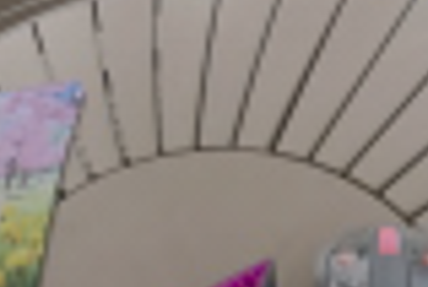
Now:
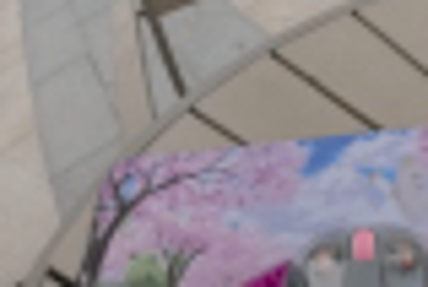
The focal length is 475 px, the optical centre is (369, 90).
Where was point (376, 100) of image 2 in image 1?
[13, 76]
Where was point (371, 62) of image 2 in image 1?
[24, 53]
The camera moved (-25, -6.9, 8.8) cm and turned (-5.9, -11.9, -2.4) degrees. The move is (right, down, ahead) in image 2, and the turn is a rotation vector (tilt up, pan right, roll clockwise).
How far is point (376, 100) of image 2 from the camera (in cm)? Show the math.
In image 1: (13, 76)
Lens distortion: too large to triangulate
Depth ≈ 30.9 cm
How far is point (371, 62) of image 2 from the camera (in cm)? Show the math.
In image 1: (24, 53)
Lens distortion: too large to triangulate
Depth ≈ 33.5 cm
